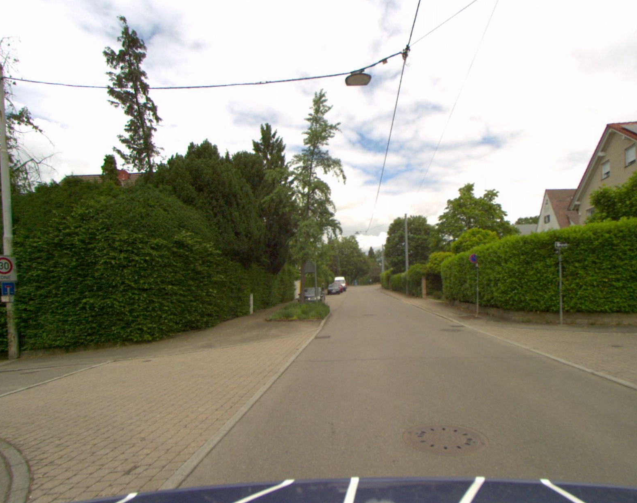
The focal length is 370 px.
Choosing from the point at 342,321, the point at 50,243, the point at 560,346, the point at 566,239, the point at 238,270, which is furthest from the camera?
the point at 238,270

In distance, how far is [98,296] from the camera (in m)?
12.9

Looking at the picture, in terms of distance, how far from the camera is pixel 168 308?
45.3 feet

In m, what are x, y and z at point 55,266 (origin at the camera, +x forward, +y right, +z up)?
(12.88, -8.34, -0.56)

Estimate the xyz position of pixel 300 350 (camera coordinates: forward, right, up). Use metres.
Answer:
(10.34, -0.45, -2.81)

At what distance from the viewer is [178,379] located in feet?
25.9

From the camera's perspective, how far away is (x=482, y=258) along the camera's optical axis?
15.8 meters

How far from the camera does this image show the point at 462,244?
2370cm

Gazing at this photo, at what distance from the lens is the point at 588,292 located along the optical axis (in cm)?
1107

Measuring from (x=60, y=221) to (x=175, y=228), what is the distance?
3346mm

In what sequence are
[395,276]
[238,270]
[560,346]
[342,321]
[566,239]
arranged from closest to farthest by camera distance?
[560,346] < [566,239] < [342,321] < [238,270] < [395,276]

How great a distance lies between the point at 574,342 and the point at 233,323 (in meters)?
13.3

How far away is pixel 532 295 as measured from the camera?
12.6 m

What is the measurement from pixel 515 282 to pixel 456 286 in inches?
301

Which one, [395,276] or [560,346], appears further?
[395,276]

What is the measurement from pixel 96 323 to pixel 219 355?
489 cm

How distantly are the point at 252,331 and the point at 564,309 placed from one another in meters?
11.4

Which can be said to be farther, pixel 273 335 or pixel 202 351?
pixel 273 335

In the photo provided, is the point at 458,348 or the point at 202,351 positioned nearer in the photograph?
the point at 458,348

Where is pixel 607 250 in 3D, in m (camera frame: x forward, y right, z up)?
(10.83, 9.13, 0.05)

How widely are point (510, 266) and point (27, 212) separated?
55.0 ft

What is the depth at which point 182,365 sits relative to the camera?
9652 mm

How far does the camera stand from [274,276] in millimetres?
26393
